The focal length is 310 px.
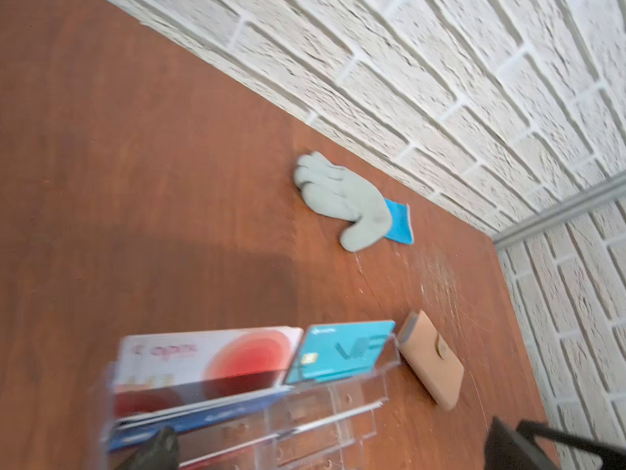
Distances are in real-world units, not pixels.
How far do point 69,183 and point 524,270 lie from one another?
862mm

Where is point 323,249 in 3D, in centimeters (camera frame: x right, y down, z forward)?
(1.5, 1.9, 39.4)

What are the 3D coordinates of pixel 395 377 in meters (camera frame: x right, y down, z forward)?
(0.106, 0.169, 0.376)

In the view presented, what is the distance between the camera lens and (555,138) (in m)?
0.53

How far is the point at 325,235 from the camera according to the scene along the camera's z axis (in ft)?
1.34

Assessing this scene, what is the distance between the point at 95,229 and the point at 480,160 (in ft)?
1.94

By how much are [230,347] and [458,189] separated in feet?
1.99

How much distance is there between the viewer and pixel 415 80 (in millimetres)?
447

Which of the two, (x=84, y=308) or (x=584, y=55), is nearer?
(x=84, y=308)

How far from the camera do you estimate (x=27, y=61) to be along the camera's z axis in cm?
28.4

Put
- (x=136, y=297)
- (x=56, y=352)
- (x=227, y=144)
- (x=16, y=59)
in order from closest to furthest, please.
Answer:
1. (x=56, y=352)
2. (x=136, y=297)
3. (x=16, y=59)
4. (x=227, y=144)

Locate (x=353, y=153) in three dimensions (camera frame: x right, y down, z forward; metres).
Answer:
(0.070, -0.124, 0.529)

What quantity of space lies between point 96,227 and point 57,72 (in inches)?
5.50

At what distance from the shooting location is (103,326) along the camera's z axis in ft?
0.76

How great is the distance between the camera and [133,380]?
147 mm

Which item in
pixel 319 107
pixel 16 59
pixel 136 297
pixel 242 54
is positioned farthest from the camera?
pixel 319 107

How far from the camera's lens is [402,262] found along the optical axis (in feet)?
1.60

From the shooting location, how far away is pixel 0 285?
0.689 ft

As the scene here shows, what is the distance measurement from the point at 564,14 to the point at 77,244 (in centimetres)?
55.9

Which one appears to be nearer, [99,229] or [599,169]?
[99,229]

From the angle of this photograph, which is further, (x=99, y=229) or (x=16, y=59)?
(x=16, y=59)

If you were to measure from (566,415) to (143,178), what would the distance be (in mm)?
834

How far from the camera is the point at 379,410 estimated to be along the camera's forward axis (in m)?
0.34
